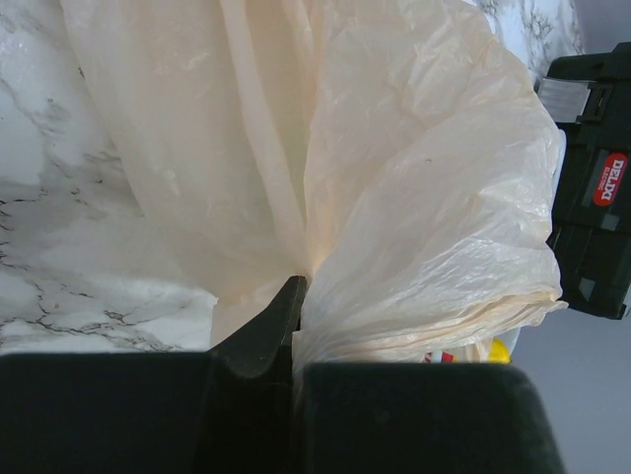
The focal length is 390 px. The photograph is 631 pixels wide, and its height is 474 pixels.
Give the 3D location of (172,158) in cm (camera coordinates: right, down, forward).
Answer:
(-9.5, -5.4, 25.0)

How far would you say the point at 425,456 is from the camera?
2.8 cm

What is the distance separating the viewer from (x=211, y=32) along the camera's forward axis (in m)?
0.241

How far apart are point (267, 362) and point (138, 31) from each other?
226mm

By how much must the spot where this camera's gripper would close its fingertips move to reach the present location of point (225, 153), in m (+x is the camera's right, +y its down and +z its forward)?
(-0.056, -0.078, 0.112)

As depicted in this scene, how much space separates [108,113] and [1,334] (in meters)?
0.139

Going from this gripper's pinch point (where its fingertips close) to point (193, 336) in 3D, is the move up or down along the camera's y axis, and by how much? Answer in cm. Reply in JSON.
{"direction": "down", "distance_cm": 5.6}

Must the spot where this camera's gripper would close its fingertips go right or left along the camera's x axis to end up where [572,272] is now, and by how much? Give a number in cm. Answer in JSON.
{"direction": "right", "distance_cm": 39.9}

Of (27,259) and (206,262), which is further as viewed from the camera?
(206,262)

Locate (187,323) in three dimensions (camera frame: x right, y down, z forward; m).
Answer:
(-0.101, 0.063, 0.299)

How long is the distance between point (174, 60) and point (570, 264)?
0.616 metres

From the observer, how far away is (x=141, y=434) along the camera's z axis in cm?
2.9

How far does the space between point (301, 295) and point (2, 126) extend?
18.3 centimetres

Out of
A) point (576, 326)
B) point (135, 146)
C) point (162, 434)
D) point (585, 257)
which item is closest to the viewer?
point (162, 434)

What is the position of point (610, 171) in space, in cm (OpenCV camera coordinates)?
(43.9, -10.5, 57.2)

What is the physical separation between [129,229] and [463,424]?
10.13 inches

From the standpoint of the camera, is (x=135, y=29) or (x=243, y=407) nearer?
(x=243, y=407)

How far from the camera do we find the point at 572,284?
1.935 feet

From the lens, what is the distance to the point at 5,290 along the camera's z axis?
8.29 inches

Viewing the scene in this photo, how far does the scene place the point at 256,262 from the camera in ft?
0.879

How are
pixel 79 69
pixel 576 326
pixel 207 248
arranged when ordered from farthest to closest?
pixel 576 326 > pixel 207 248 > pixel 79 69

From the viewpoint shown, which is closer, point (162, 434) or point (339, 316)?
point (162, 434)

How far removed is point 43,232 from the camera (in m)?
0.215

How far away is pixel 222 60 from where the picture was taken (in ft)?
0.811

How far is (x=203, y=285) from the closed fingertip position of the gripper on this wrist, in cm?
16.7

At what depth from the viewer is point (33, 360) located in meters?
0.033

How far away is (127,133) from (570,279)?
0.633 m
